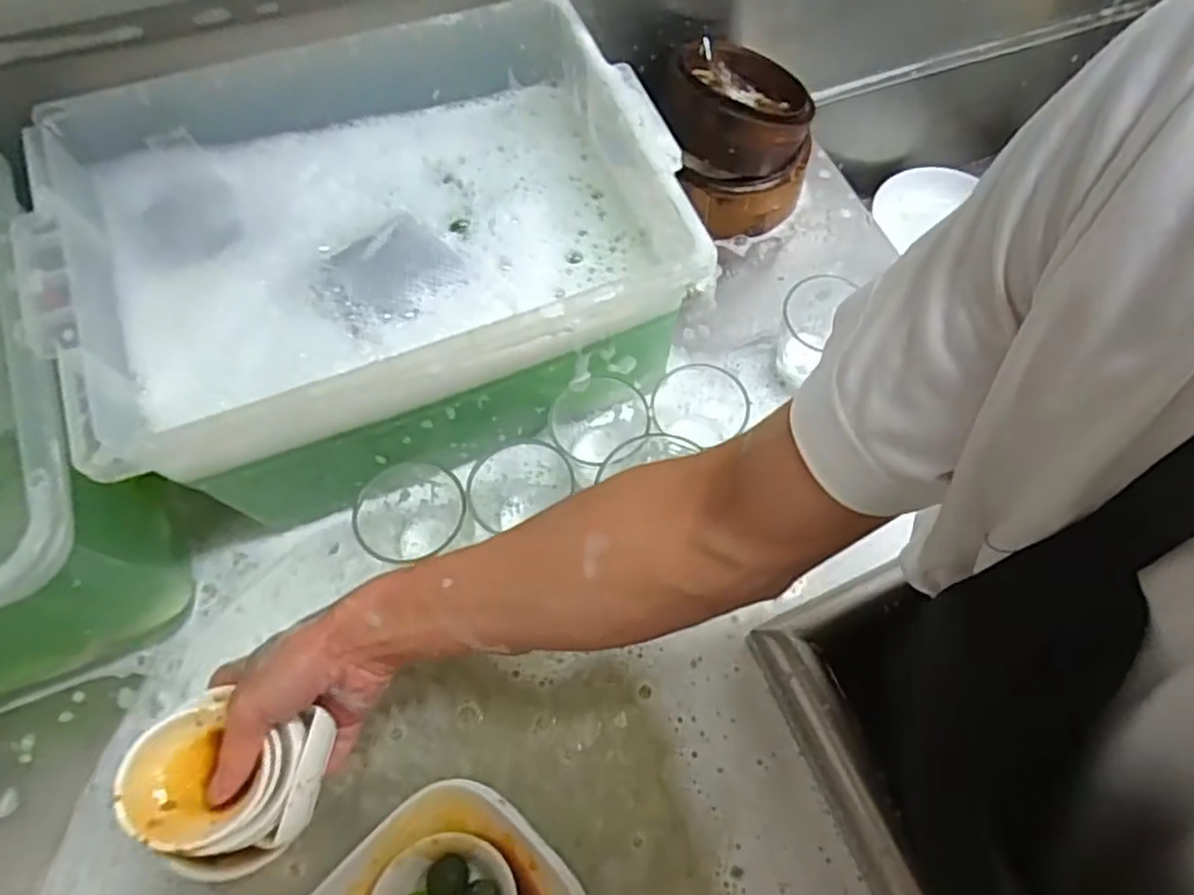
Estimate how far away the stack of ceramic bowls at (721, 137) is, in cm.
70.4
